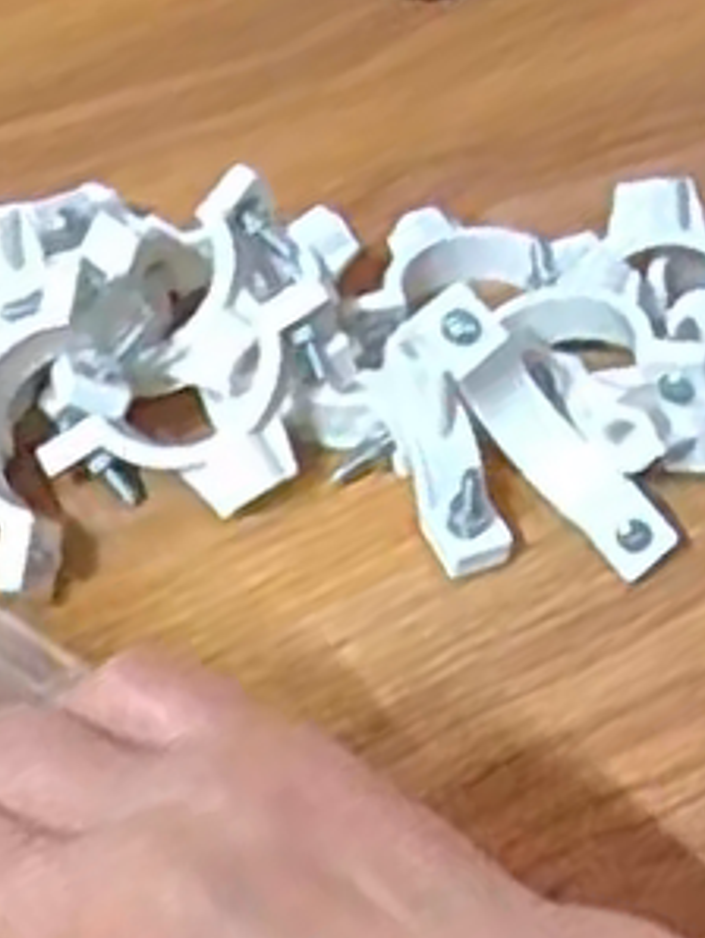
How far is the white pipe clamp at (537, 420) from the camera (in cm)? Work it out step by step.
Opposite edges: (431, 300), (657, 568)
Actual size ≈ 9.3 cm
Size in pixels = √((657 - 431)² + (568 - 300)²) = 351 px
Focal length ≈ 1760 px
Distance from the camera = focal length · actual size / size in pixels = 1760 · 9.3 / 351 = 46.6 cm
